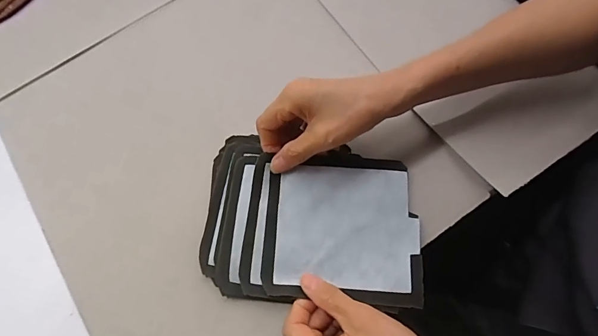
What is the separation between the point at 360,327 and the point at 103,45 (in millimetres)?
392

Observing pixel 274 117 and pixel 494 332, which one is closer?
pixel 274 117

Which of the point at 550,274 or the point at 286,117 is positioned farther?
the point at 550,274

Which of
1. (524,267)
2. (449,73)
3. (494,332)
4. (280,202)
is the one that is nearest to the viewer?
(449,73)

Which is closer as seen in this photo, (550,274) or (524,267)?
(550,274)

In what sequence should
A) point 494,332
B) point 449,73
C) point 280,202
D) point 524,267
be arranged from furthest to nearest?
point 494,332 → point 524,267 → point 280,202 → point 449,73

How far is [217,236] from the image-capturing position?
35.7cm

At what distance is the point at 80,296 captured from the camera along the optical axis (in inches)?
13.60

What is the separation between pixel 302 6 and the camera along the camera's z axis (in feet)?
1.443

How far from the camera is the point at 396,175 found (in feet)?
1.167

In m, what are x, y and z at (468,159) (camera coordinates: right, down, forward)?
(0.157, -0.008, 0.360)

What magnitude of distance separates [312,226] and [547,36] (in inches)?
9.69

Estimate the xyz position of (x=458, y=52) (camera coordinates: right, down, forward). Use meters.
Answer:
(0.130, -0.094, 0.315)

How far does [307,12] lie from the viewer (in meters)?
0.439

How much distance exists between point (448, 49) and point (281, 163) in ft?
0.553

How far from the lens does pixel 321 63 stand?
1.474 ft

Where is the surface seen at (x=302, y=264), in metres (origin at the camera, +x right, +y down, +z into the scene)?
(0.003, 0.084, 0.336)

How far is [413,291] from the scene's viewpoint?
32.2cm

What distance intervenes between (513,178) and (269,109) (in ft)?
0.746

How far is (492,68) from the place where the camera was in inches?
12.68

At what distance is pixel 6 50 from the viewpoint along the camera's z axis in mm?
429

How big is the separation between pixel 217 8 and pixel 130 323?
0.340 metres

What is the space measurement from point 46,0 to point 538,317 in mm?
615
